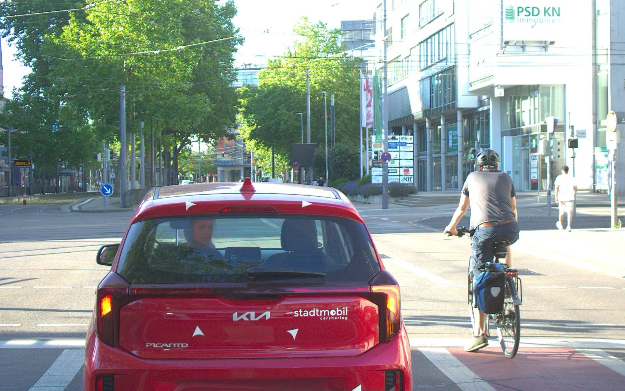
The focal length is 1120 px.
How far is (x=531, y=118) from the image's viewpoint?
232 feet

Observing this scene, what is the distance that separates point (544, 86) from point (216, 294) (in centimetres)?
6500

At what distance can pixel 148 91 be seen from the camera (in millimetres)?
63018

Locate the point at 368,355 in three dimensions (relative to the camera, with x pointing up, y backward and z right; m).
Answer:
(-0.76, -5.18, 0.27)

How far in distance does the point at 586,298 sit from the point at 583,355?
5046 millimetres

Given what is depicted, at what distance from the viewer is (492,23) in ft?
216

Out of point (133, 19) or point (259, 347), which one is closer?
point (259, 347)

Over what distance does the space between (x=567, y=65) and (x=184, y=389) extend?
6424cm

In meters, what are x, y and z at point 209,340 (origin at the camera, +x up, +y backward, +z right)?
(-0.67, -5.10, -0.46)

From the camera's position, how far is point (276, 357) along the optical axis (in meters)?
5.12

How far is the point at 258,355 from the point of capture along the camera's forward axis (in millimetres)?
5114

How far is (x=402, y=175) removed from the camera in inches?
2709

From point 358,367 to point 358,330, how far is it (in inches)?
7.4

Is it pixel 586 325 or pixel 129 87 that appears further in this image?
pixel 129 87

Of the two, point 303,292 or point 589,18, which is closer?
point 303,292

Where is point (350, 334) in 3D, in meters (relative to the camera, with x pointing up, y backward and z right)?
(-0.66, -5.15, 0.18)

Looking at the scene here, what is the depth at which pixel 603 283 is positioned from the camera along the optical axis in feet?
55.1

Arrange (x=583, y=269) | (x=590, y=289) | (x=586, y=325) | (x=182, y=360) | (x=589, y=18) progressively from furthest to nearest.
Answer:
(x=589, y=18), (x=583, y=269), (x=590, y=289), (x=586, y=325), (x=182, y=360)

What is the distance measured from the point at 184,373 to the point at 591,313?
8807 millimetres

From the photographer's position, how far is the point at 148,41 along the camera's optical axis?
6252 centimetres

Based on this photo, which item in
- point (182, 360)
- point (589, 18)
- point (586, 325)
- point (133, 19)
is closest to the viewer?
point (182, 360)

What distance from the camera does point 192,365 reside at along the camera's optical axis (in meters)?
5.11

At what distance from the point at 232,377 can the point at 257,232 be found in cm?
71
